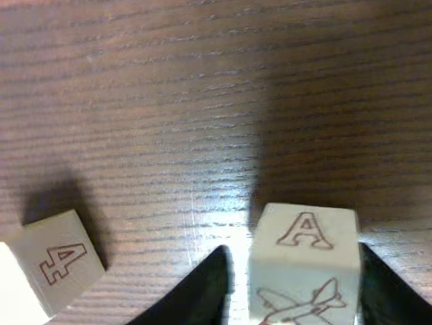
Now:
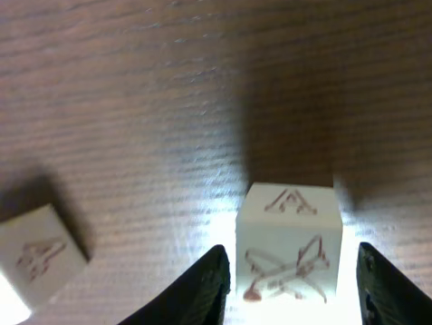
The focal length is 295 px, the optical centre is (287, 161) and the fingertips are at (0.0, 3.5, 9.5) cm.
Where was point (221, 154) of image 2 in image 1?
[248, 167]
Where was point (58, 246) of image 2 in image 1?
[79, 252]
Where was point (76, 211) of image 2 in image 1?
[99, 217]
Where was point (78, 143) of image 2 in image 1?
[108, 149]
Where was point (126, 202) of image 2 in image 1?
[148, 211]
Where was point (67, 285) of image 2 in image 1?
[84, 292]
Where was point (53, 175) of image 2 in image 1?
[81, 179]
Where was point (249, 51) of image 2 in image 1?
[283, 65]
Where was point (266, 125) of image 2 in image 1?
[294, 139]
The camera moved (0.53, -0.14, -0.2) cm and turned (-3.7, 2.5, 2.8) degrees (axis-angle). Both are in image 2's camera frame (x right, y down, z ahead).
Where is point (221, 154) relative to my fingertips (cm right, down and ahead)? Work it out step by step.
Match in image 1: (248, 167)
Lens distortion: small
Corrected for the turn = (248, 167) rotated by (3.7, -2.5, -2.8) degrees = (235, 150)
Shift in x = 235 - 221 = 14 px
Pixels from centre = 235 - 287 = -52 px
Depth = (focal length · move right - pixels from centre · move ahead) / shift = (295 · 0.53 - (-52) · (-0.2)) / 14 = (156.35 - 10.4) / 14 = 145.95 / 14 = 10.4 cm
Right of the camera = (x - centre x) · depth / focal length = (221 - 287) · 10.4 / 295 = -2.3 cm
Down from the camera = (y - centre y) · depth / focal length = (154 - 161) · 10.4 / 295 = -0.2 cm
Offset = (right, down, depth) - fingertips = (-2.3, -0.2, 10.4) - (0.0, 3.5, 9.5) = (-2.3, -3.7, 0.9) cm
Between the fingers? no
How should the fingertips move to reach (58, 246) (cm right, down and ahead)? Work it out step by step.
Match in image 1: (79, 252)
Lens distortion: small
Corrected for the turn = (79, 252) rotated by (3.7, -2.5, -2.8) degrees = (68, 244)
Shift in x = 68 - 58 = 10 px
Pixels from centre = 68 - 287 = -219 px
Depth = (focal length · move right - pixels from centre · move ahead) / shift = (295 · 0.53 - (-219) · (-0.2)) / 10 = (156.35 - 43.8) / 10 = 112.55 / 10 = 11.3 cm
Right of the camera = (x - centre x) · depth / focal length = (58 - 287) · 11.3 / 295 = -8.8 cm
Down from the camera = (y - centre y) · depth / focal length = (246 - 161) · 11.3 / 295 = 3.3 cm
Offset = (right, down, depth) - fingertips = (-8.8, 3.3, 11.3) - (0.0, 3.5, 9.5) = (-8.8, -0.2, 1.8) cm
Between the fingers? no
